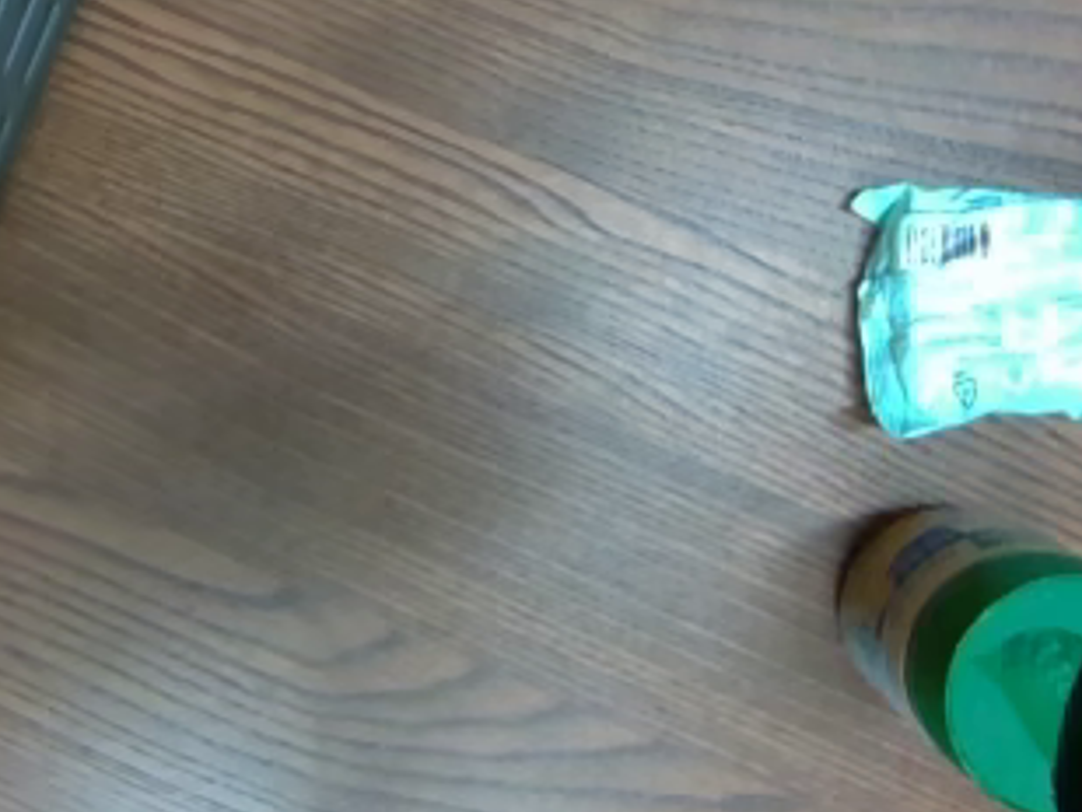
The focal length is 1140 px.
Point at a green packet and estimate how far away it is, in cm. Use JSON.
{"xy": [1052, 302], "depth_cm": 33.8}
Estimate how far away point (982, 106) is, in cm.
36.6
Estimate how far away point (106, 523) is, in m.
0.39
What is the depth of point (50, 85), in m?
0.39
